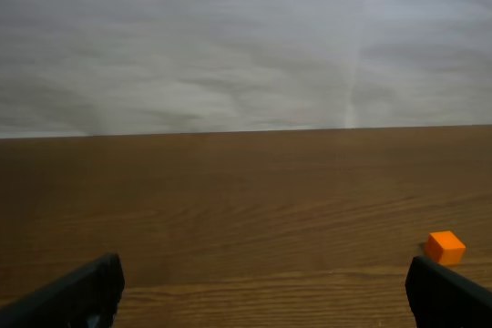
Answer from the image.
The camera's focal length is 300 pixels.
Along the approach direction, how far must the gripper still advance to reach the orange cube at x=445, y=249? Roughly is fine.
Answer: Roughly 18 centimetres.
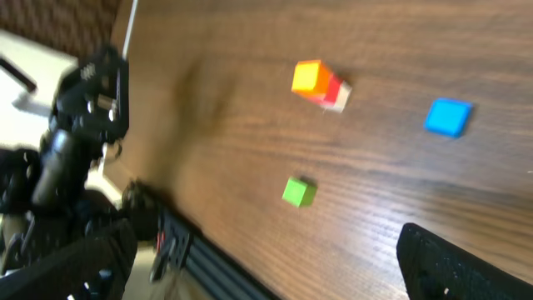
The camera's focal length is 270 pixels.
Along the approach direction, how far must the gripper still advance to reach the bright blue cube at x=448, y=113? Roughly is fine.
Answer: Roughly 16 centimetres.
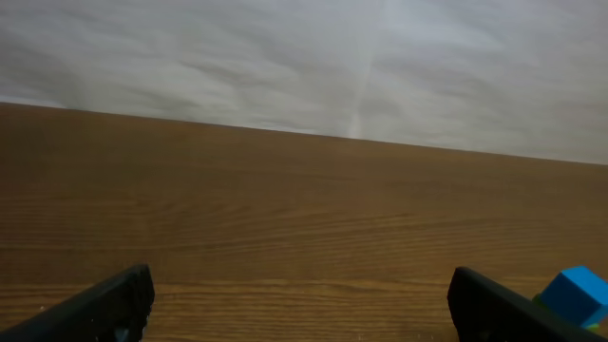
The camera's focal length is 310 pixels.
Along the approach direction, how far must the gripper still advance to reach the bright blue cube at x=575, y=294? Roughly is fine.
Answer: Roughly 9 centimetres.
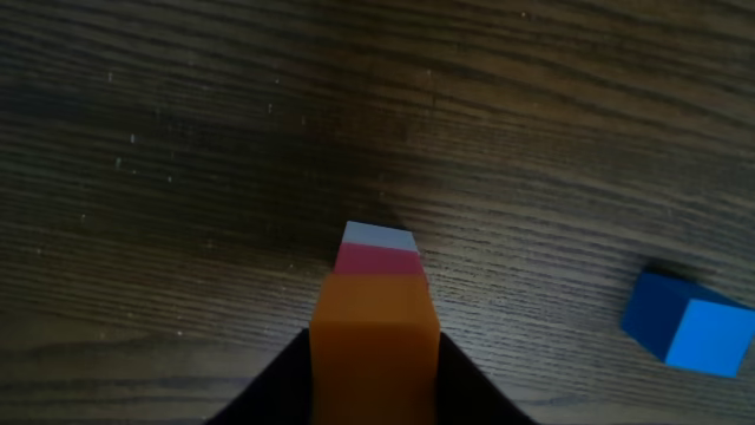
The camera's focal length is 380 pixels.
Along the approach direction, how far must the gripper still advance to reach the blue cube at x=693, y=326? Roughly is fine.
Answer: Roughly 3 centimetres.
